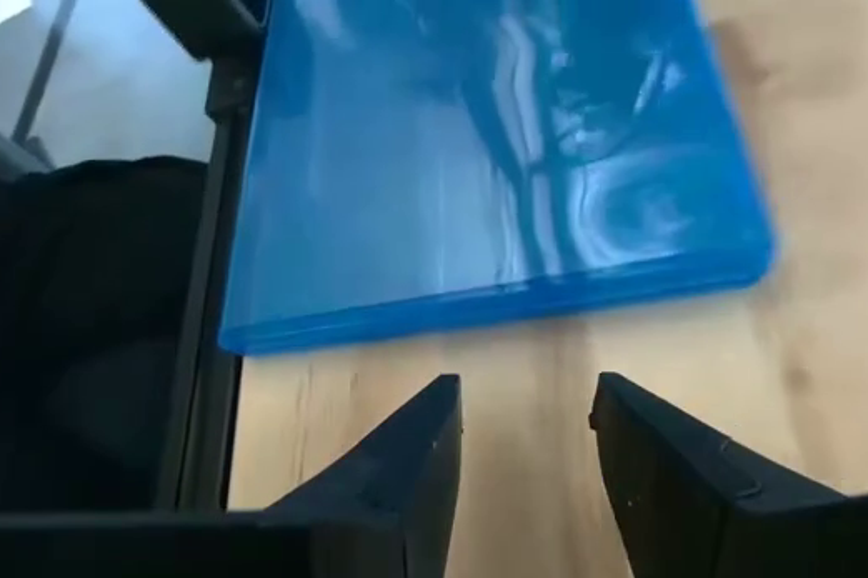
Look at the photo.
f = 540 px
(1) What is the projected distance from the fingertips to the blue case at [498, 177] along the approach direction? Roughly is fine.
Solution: ~0.07 m.
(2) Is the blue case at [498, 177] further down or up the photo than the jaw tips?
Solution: Up.
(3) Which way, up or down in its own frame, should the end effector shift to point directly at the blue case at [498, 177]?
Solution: Up.
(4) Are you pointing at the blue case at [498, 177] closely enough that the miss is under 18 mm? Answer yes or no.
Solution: No.
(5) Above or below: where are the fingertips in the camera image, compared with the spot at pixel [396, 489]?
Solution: Above.
